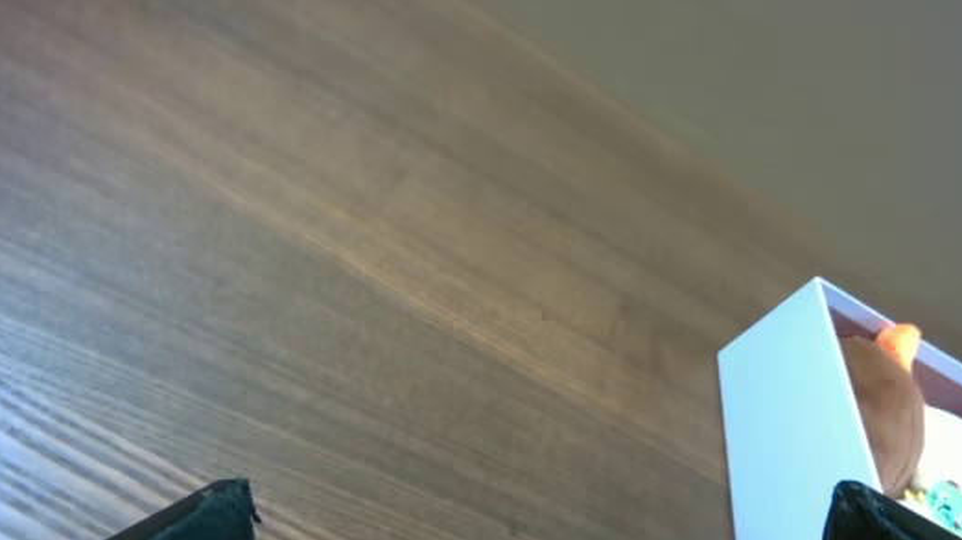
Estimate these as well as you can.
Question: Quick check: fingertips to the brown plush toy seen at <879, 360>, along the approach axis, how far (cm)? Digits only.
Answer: 22.1

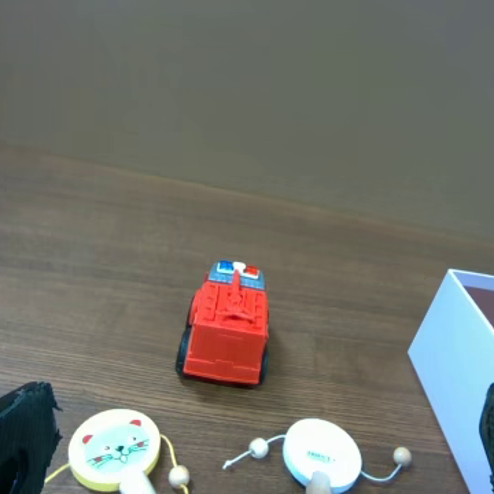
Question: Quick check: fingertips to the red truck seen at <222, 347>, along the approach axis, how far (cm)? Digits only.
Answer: 15.3

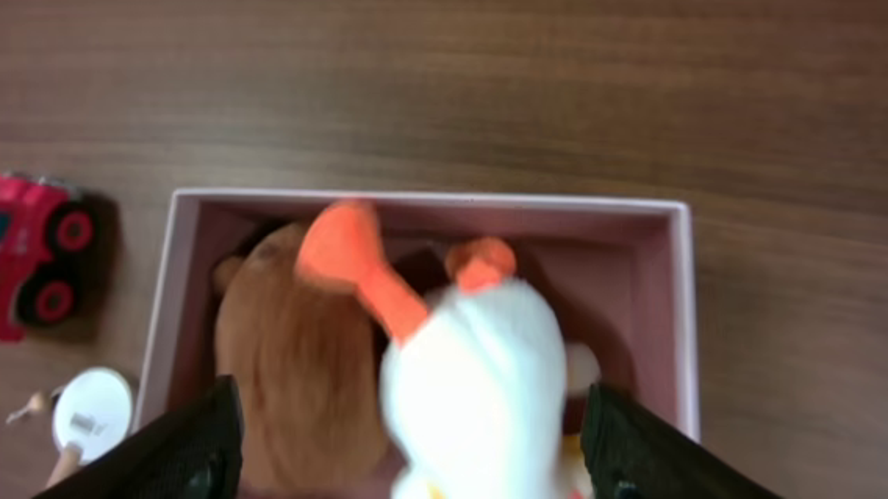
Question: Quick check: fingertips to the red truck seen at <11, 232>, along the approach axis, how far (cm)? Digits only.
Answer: 17.3

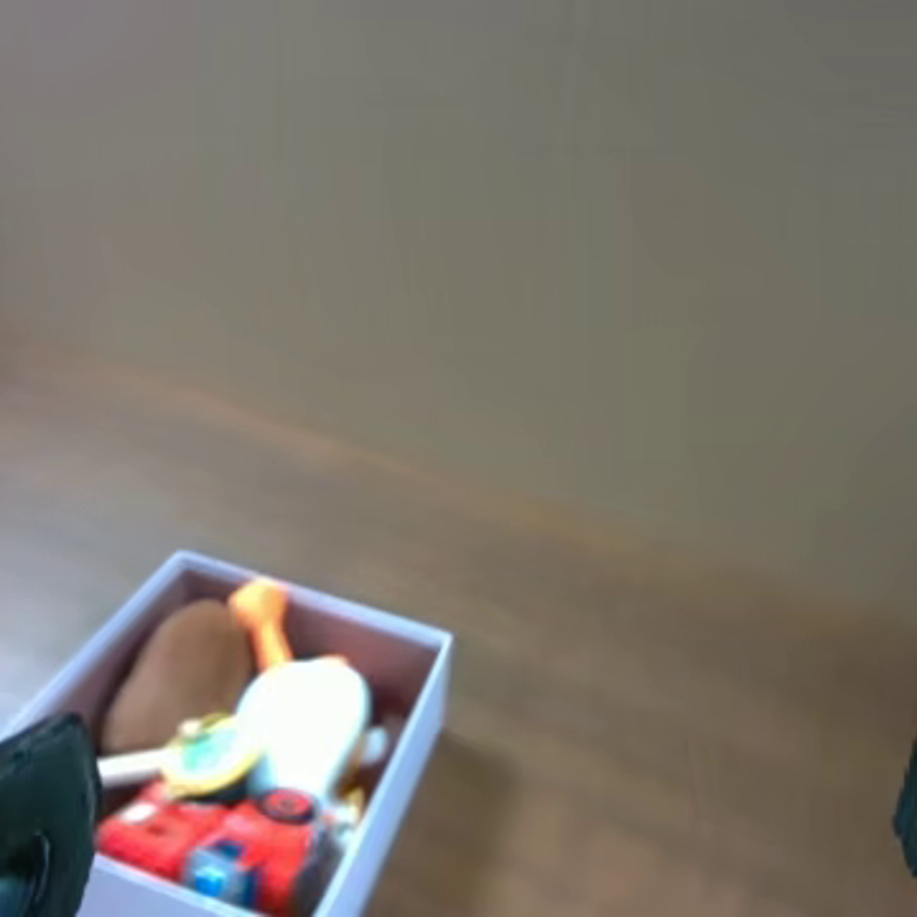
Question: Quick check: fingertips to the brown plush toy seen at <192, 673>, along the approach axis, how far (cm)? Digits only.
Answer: 29.8

